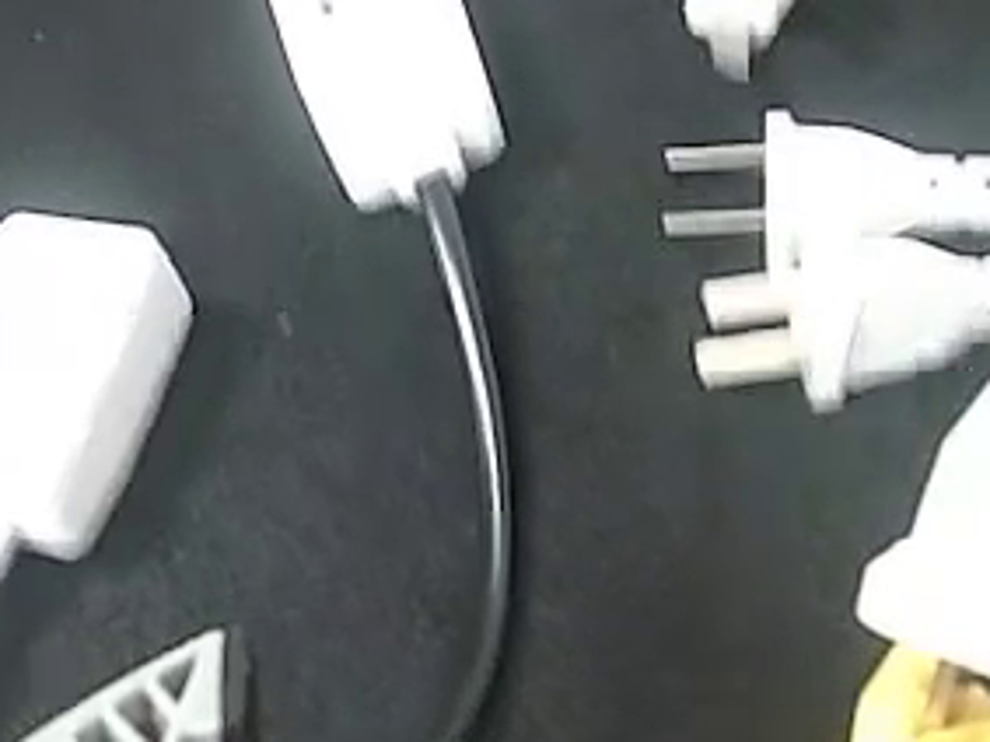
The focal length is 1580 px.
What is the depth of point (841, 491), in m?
0.235
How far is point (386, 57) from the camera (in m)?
0.278
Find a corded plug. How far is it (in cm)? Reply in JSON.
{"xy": [872, 313], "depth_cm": 23.6}
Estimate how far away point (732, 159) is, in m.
0.269
